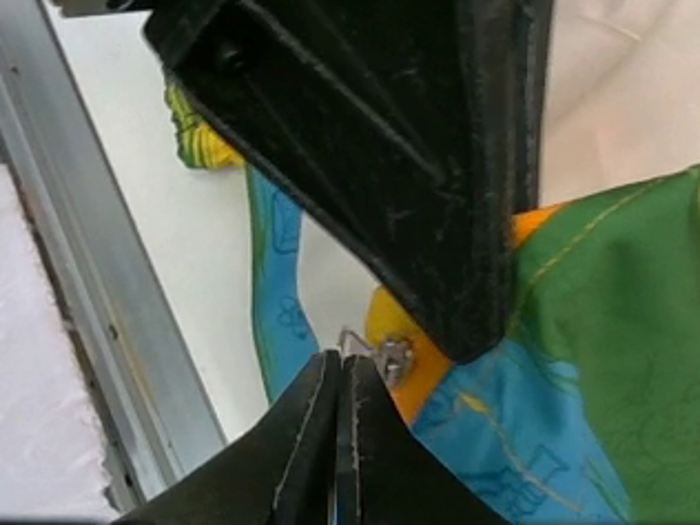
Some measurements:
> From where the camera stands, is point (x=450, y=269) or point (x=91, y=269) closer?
point (x=450, y=269)
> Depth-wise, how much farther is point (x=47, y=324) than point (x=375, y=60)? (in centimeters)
21
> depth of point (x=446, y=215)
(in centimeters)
16
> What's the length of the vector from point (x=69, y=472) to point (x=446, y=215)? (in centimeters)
24
